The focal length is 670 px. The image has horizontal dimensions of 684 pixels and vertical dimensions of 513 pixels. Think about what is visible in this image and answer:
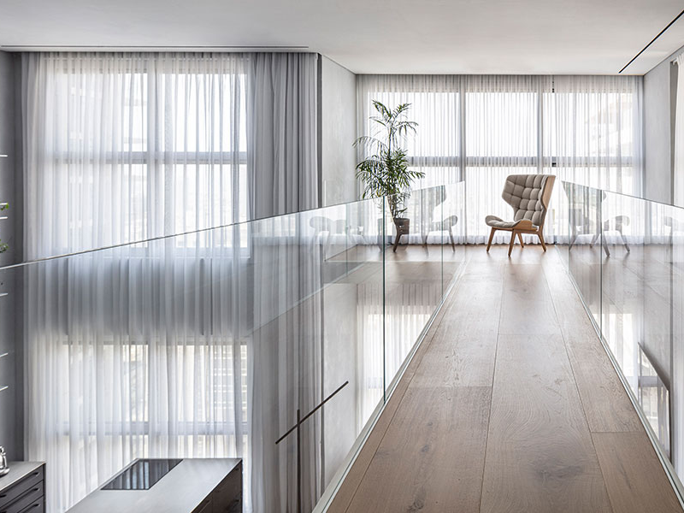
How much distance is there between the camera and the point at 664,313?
2117mm

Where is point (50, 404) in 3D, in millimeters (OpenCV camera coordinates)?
(-355, 180, 813)

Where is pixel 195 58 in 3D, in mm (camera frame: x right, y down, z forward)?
(-1593, -2150, 7256)

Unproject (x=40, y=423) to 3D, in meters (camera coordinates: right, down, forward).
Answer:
(-0.36, 0.20, 0.80)

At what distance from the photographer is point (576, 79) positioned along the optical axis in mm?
8770

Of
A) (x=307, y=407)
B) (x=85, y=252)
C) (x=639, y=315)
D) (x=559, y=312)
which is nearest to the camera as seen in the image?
(x=85, y=252)

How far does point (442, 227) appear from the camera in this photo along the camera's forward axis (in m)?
5.39

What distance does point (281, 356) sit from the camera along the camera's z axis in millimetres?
1561

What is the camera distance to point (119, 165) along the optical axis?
737 cm

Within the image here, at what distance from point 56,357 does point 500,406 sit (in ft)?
7.27

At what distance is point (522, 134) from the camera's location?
29.2ft

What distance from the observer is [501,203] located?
353 inches

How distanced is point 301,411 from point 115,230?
6.14 m

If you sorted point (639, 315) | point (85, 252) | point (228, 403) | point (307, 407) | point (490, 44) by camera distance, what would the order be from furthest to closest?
point (490, 44), point (639, 315), point (307, 407), point (228, 403), point (85, 252)

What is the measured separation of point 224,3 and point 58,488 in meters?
4.85

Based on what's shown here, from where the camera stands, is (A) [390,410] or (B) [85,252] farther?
(A) [390,410]

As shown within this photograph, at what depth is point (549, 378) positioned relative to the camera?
10.1 feet

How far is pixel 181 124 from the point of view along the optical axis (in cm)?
735

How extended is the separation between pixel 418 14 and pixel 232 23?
1.60 m

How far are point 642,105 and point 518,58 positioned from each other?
227cm

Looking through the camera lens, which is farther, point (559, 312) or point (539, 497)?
point (559, 312)

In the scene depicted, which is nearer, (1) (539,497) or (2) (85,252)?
(2) (85,252)

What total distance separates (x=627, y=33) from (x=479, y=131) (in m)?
2.85
